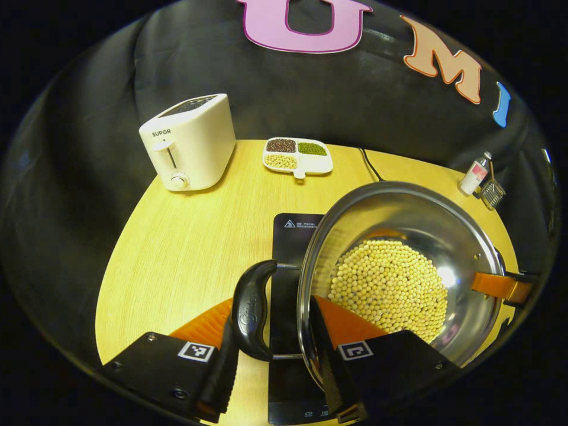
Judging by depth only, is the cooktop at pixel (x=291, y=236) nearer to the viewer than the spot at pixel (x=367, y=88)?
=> Yes.
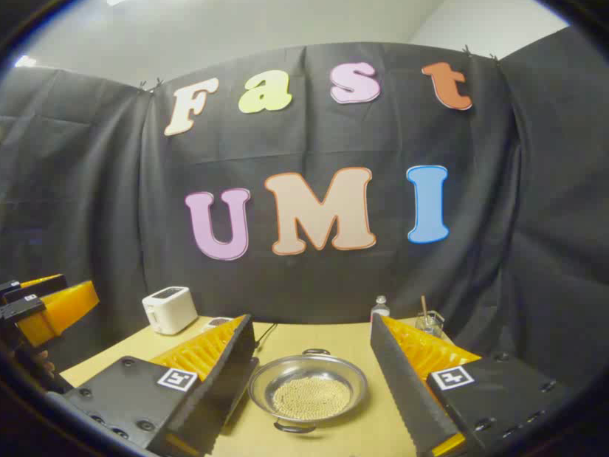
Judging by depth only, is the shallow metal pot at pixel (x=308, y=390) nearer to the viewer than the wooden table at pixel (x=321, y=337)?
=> Yes.
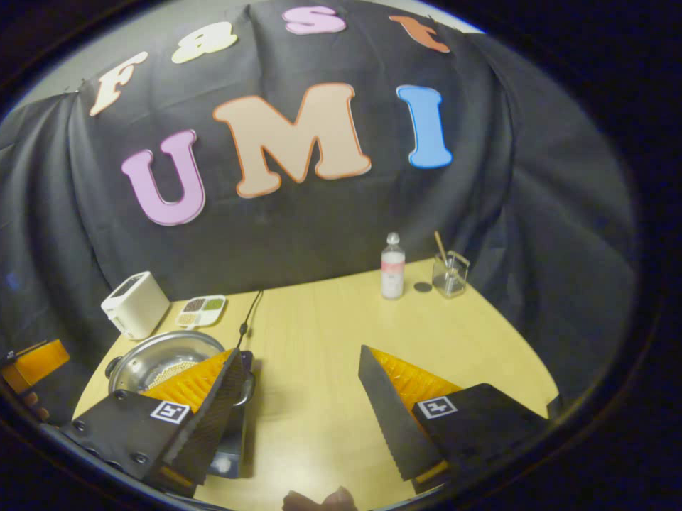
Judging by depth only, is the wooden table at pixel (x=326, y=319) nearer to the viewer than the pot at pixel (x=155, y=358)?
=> No.
